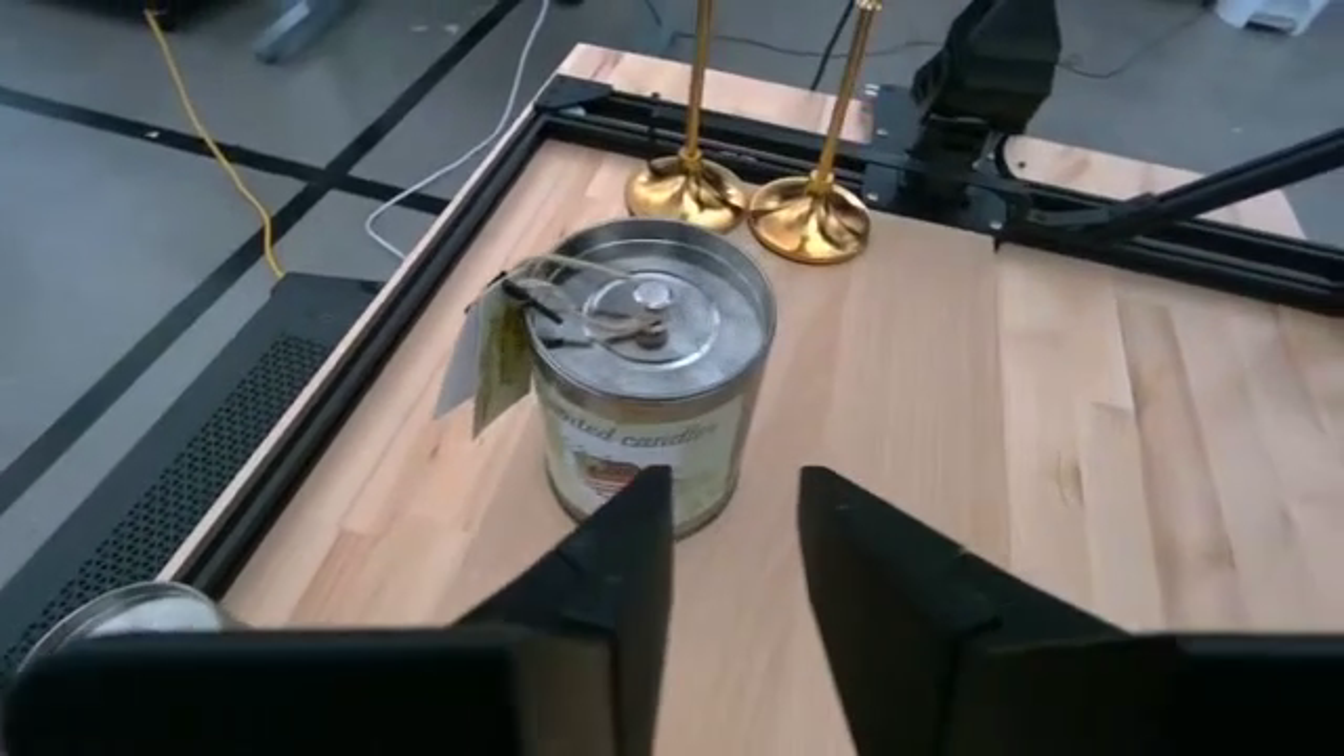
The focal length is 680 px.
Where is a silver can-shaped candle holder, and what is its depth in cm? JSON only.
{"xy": [637, 379], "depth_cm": 19.2}
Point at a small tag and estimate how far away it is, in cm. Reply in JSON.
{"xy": [492, 360], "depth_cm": 20.3}
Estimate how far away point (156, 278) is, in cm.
164.1
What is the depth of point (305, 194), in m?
1.878
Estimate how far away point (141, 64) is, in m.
2.201
